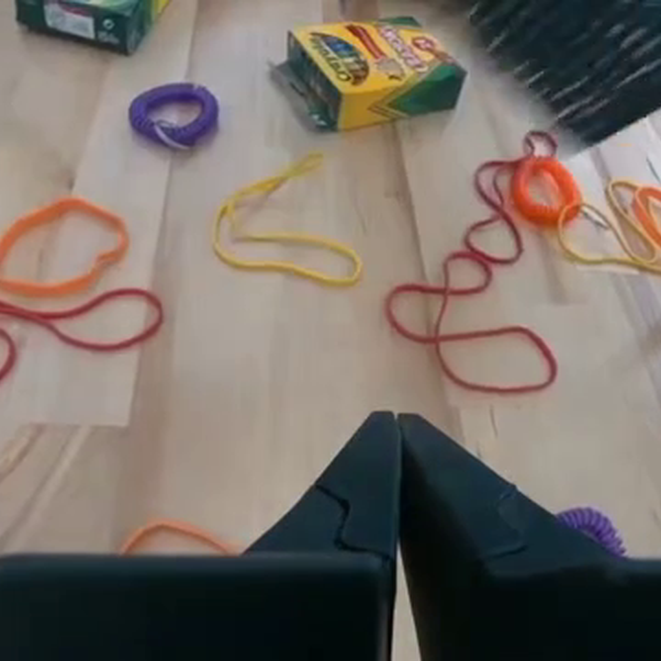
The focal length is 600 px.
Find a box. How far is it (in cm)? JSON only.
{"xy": [366, 74], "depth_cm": 36.9}
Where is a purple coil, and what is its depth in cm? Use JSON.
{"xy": [166, 134], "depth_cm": 33.5}
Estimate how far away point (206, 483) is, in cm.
23.4
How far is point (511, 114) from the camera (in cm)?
42.2
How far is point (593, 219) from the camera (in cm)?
37.2
